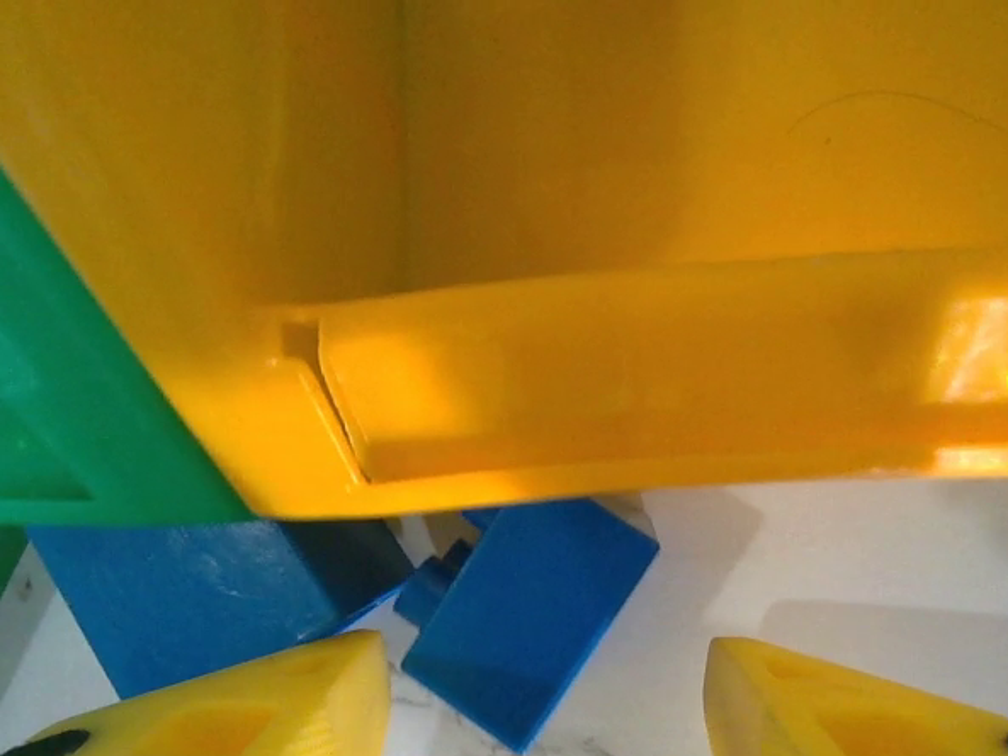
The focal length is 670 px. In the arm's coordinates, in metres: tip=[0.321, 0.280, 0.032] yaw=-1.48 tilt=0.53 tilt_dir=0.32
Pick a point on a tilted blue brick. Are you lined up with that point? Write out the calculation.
Tilted blue brick: at (527, 620)
Spot straight below the gripper: (547, 671)
Gap right in the image: about 0.000 m
Gap up in the image: about 0.009 m
Image right, in the arm's axes = (cos(yaw), sin(yaw)) = (cos(-1.48), sin(-1.48)) = (0.091, -0.996)
Image up, in the arm's axes = (-sin(yaw), cos(yaw)) = (0.996, 0.091)
Move = gap right * image right + gap up * image up = 0.000 * (0.091, -0.996) + 0.009 * (0.996, 0.091) = (0.009, 0.001) m
Goal = tip + move = (0.321, 0.280) + (0.009, 0.001) = (0.330, 0.281) m
Distance to move = sqrt(0.009^2 + 0.001^2) = 0.009 m
Lined up (within 0.02 m)? 0.009 < 0.02, so yes
